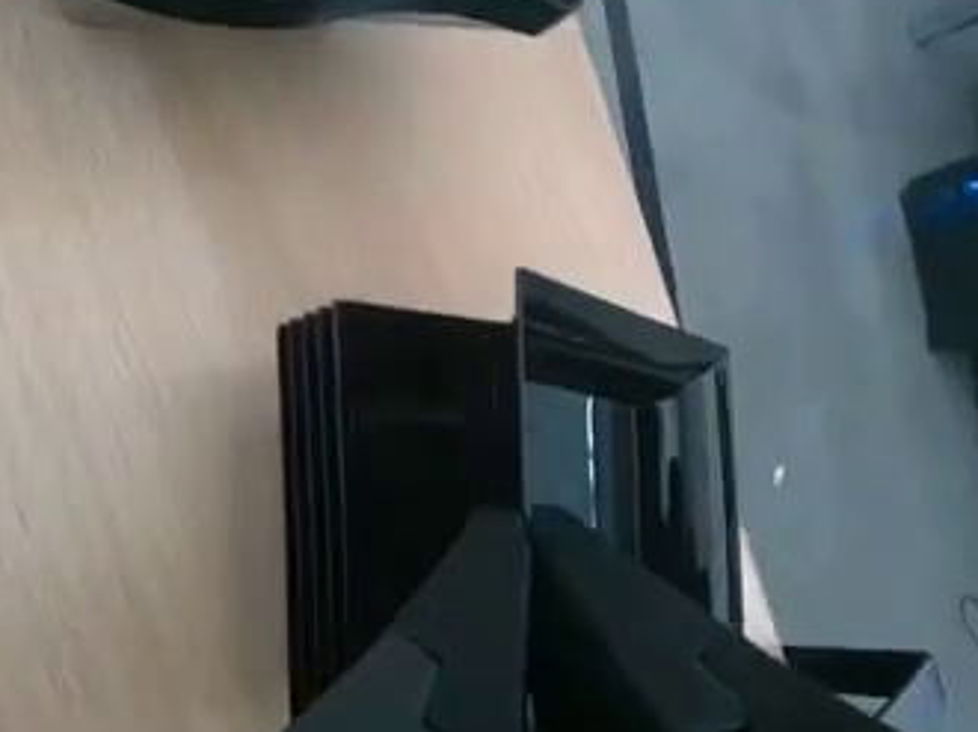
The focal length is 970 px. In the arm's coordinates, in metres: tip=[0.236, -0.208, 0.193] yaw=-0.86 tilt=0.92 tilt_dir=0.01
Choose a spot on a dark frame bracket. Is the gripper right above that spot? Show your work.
Dark frame bracket: pixel (404, 469)
Where the gripper would land: (287, 586)
Error right in the image ≈ 0.003 m
Error up in the image ≈ 0.014 m
Image right, in the arm's axes = (cos(yaw), sin(yaw)) = (cos(-0.86), sin(-0.86)) = (0.652, -0.758)
Image up, in the arm's axes = (-sin(yaw), cos(yaw)) = (0.758, 0.652)
Move = error right · image right + error up · image up = 0.003 · (0.652, -0.758) + 0.014 · (0.758, 0.652) = (0.013, 0.007) m
New position = tip + move = (0.236, -0.208) + (0.013, 0.007) = (0.249, -0.201) m
Distance to move = √(0.013² + 0.007²) = 0.015 m
Lined up (within 0.02 m)? 0.015 < 0.02, so yes
